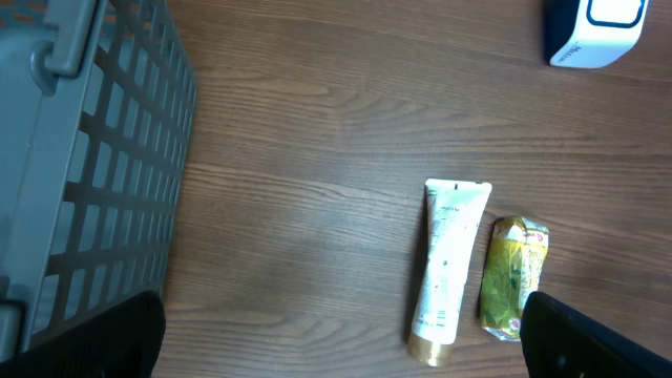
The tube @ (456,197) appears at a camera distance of 40 centimetres.
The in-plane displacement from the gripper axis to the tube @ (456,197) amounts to 14 centimetres right and 11 centimetres down.
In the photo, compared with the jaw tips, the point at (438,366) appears lower.
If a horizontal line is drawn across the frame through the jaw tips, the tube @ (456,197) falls above it.
